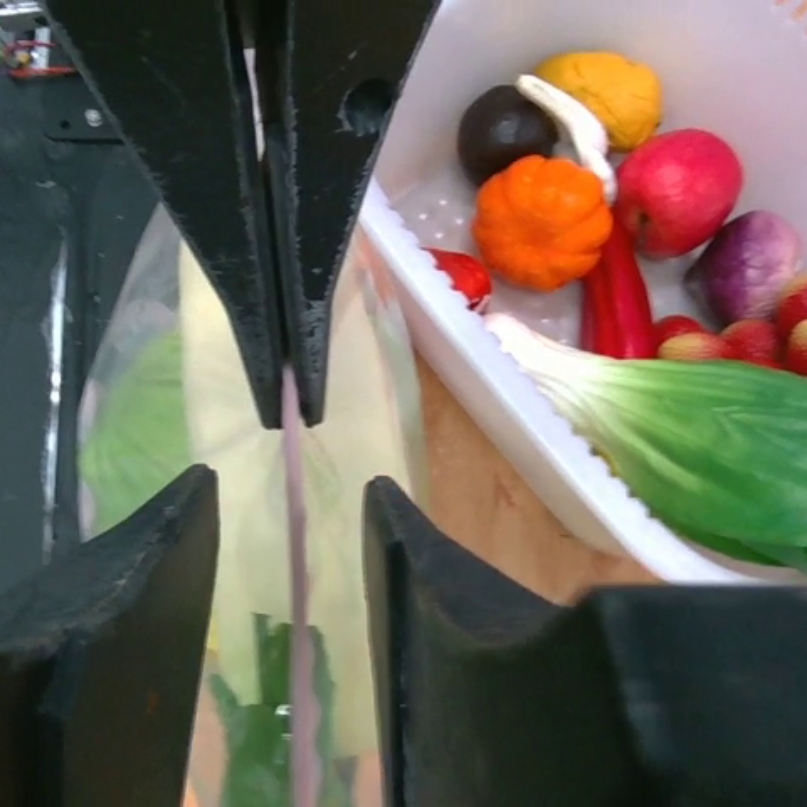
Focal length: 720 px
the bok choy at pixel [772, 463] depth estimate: 30.3 centimeters
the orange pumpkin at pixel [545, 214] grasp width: 7.8 centimeters
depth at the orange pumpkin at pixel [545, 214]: 41.4 centimeters
